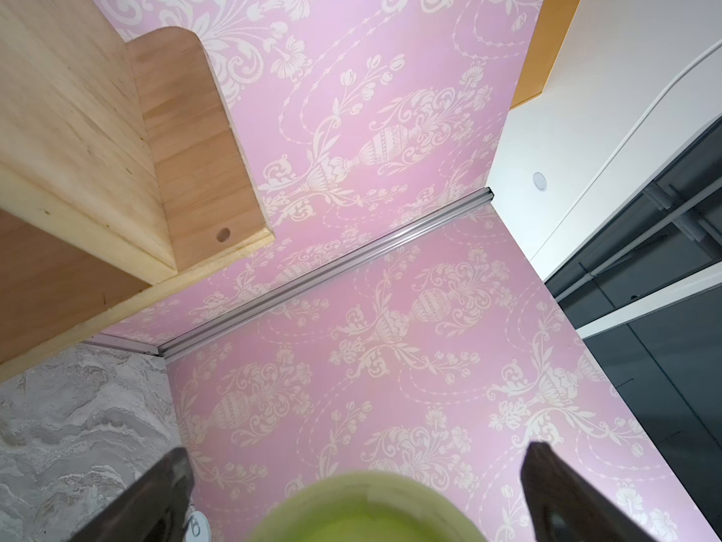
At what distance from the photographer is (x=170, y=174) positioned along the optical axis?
198 millimetres

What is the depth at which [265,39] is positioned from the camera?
378mm

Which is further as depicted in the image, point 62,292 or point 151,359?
point 151,359

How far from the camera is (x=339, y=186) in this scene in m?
0.653

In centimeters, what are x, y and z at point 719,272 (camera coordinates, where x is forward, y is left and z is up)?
(154.8, -163.5, -0.6)

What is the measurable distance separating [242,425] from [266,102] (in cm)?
70.1

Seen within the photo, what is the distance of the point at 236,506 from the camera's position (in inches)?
30.34

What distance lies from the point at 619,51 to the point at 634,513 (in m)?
1.783

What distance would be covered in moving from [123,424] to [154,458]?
9.5 cm

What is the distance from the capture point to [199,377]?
880 mm

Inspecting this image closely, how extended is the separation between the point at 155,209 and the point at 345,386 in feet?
2.341

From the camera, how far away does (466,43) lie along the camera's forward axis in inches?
19.85

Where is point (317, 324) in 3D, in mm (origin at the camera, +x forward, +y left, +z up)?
(885, 114, -131)

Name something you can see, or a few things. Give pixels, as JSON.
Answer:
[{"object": "pale green lid", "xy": [350, 531]}]

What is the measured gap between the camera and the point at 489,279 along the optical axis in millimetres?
866

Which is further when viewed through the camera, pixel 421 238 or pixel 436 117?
pixel 421 238

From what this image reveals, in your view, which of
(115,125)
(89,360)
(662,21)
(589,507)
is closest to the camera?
(589,507)

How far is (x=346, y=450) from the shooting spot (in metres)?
0.780
